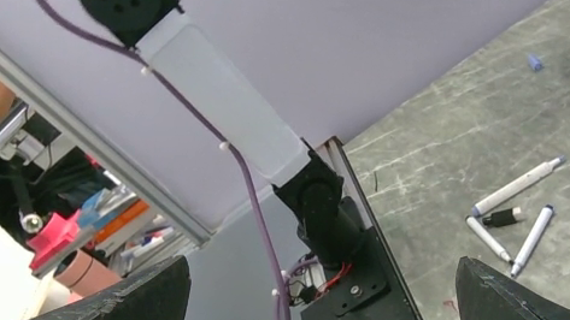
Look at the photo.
- how far is the white pen located at (x=540, y=171) off the gripper centerline, left or right?
a: right by 220 millimeters
b: left by 220 millimeters
- a
